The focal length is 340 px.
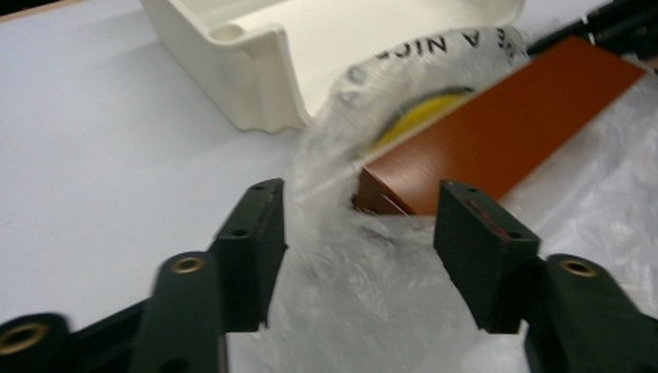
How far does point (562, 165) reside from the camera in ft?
0.700

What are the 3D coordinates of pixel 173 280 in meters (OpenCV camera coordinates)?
(-0.029, 0.018, 0.063)

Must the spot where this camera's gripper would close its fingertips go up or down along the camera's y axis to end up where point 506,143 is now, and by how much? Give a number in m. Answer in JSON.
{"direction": "up", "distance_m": 0.022}

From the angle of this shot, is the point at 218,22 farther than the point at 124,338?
Yes

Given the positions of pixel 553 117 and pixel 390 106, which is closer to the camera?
pixel 553 117

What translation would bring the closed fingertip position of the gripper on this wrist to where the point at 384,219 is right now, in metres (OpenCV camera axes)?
(0.014, 0.013, 0.036)

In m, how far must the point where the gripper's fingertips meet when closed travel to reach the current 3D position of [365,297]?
0.067

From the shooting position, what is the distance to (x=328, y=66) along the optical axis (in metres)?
0.280

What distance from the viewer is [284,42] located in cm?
16.9

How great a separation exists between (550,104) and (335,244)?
5.32 inches

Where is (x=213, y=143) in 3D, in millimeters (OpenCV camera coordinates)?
(-77, -29, 225)

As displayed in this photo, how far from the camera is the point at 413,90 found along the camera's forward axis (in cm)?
21.8

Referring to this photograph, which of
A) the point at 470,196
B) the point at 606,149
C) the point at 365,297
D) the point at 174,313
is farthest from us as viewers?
the point at 606,149

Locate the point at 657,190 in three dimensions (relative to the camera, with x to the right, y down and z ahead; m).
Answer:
(0.204, 0.002, 0.208)

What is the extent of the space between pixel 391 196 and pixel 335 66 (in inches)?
7.09

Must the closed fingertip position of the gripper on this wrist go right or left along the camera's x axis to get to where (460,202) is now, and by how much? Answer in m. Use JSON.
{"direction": "right", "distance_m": 0.023}

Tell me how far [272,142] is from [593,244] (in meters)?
0.201

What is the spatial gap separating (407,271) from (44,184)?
0.217 m

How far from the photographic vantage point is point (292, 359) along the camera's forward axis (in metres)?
0.148

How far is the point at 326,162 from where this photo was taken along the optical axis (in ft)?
0.640

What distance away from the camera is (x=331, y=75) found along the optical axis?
0.273 metres

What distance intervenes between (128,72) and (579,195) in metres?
0.334

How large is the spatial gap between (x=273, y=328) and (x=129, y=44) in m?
0.272

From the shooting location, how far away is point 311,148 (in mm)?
198

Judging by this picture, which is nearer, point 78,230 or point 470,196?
point 470,196

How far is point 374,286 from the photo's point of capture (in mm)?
157

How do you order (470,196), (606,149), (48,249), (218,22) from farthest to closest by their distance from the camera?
(218,22) > (606,149) > (48,249) > (470,196)
